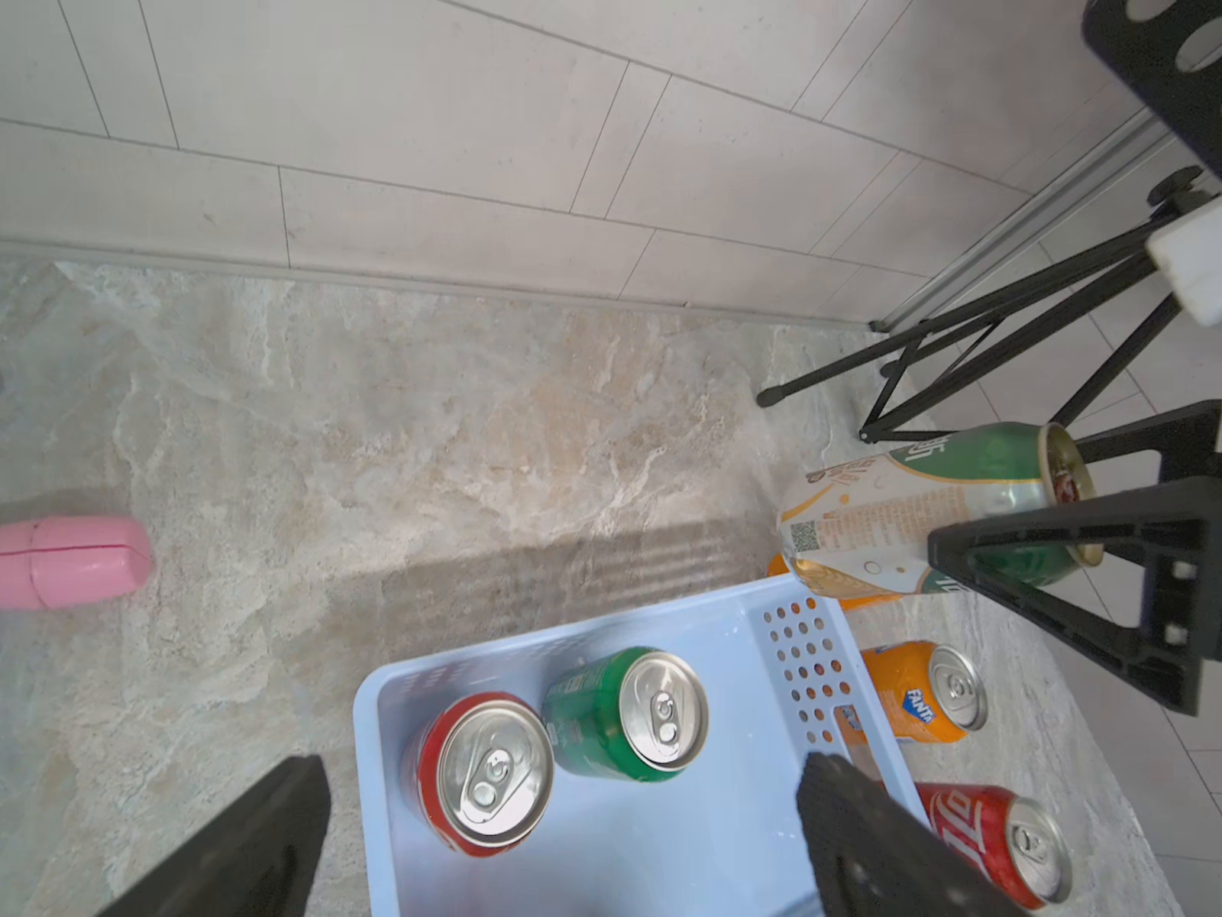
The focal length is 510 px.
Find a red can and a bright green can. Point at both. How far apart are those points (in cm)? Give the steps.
Red can: at (477, 769), depth ≈ 21.9 cm
Bright green can: at (625, 711), depth ≈ 25.4 cm
Offset in the image plane ≈ 6.7 cm
Depth offset = 25.4 - 21.9 = 3.5 cm
Straight-line distance = sqrt(offset in the image plane^2 + depth offset^2) = sqrt(6.7^2 + 3.5^2) = 7.6 cm
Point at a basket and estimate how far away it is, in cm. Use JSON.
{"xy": [686, 845], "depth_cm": 34.6}
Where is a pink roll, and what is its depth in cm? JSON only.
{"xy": [60, 562], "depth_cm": 25.1}
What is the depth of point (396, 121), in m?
0.356
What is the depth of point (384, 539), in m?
0.354
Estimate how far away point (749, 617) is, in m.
0.433
